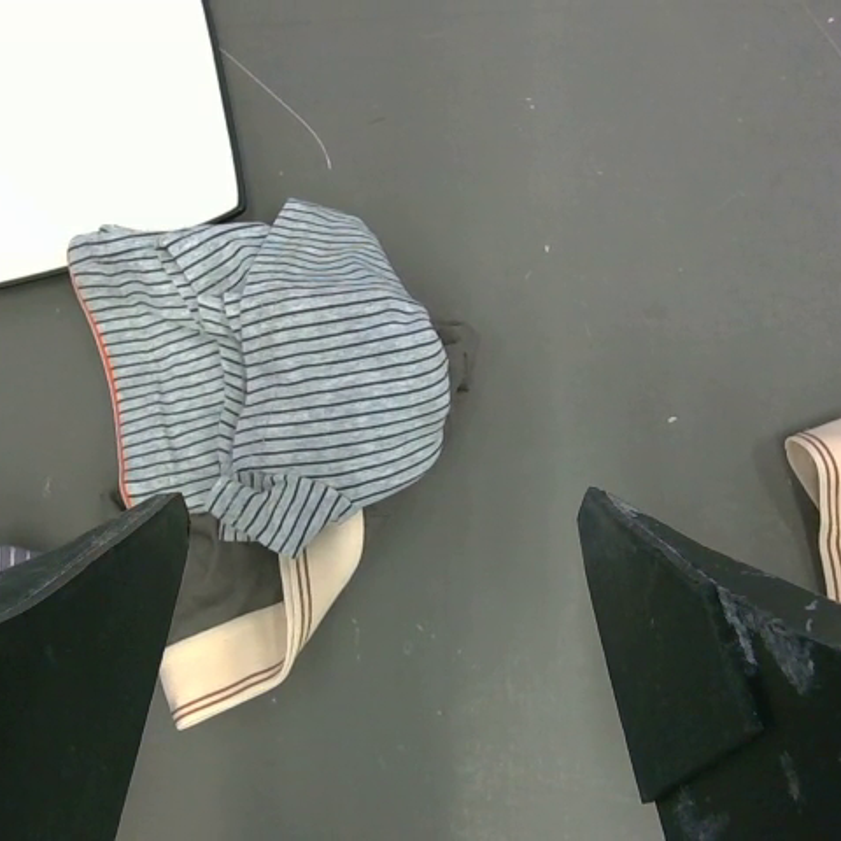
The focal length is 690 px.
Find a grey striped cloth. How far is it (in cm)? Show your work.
Pixel: (279, 367)
Edges: (237, 225), (311, 538)
Span in pixels = √((311 - 237)² + (538 - 225)²) = 322 px
True span ≈ 14.8 cm
Distance from the camera = focal length · true span / span in pixels = 690 · 14.8 / 322 = 31.7 cm
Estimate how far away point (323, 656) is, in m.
0.320
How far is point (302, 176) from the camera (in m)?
0.374
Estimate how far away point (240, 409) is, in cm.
32.1
